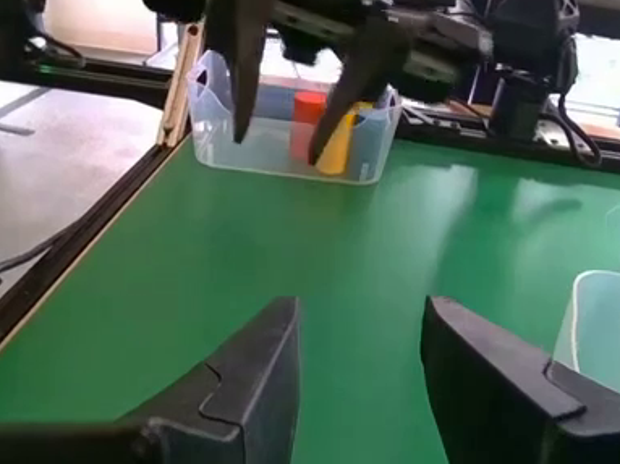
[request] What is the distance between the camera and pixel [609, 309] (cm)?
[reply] 27.2 centimeters.
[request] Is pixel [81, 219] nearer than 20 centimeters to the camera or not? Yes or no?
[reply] No.
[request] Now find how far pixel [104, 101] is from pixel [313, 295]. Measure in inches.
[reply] 111.4 inches.
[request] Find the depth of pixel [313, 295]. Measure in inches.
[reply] 14.1 inches.
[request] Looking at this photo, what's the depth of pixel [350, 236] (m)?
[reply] 0.423 meters.
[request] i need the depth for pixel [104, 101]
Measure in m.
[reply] 2.849 meters.
